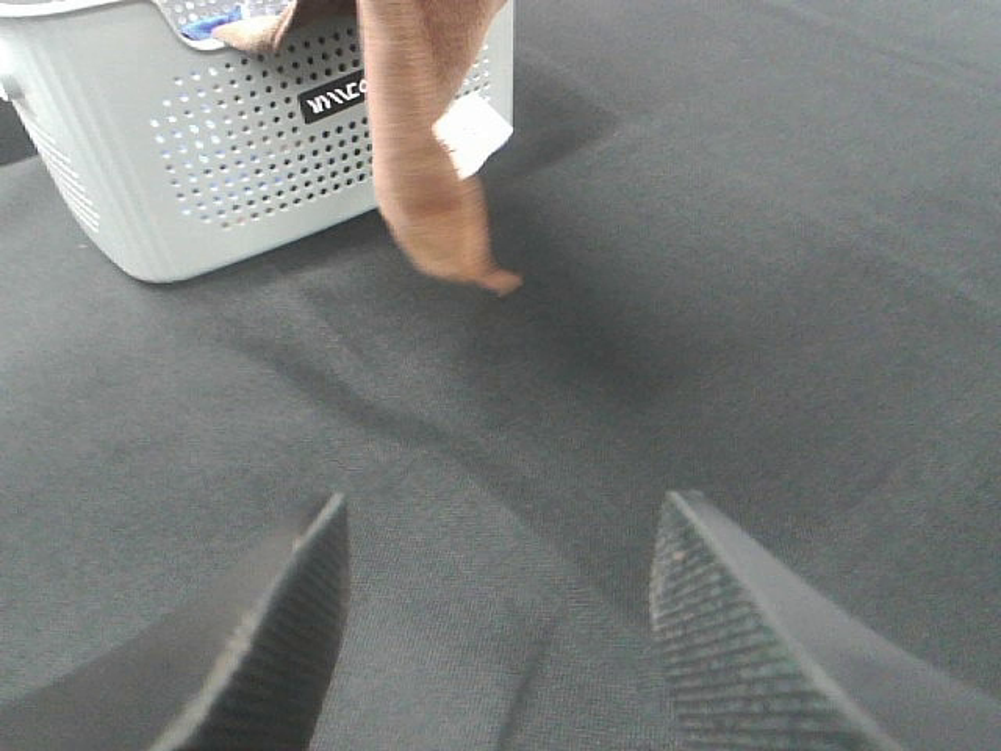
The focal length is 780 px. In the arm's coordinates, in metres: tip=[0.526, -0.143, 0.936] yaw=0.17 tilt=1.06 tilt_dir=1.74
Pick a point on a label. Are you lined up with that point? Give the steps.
Label: pixel (346, 93)
Spot straight below the gripper: below the picture
Error right in the picture ≈ -0.078 m
Error up in the picture ≈ 0.339 m
Picture right, in the arm's axes = (cos(yaw), sin(yaw)) = (cos(0.17), sin(0.17)) = (0.986, 0.169)
Picture up, in the arm's axes = (-sin(yaw), cos(yaw)) = (-0.169, 0.986)
Move = error right * picture right + error up * picture up = -0.078 * (0.986, 0.169) + 0.339 * (-0.169, 0.986) = (-0.134, 0.321) m
Target = tip + move = (0.526, -0.143) + (-0.134, 0.321) = (0.392, 0.178) m
Length of the move = sqrt((-0.134)^2 + 0.321^2) = 0.348 m
Lined up (within 0.02 m)? 0.348 >= 0.02, so no
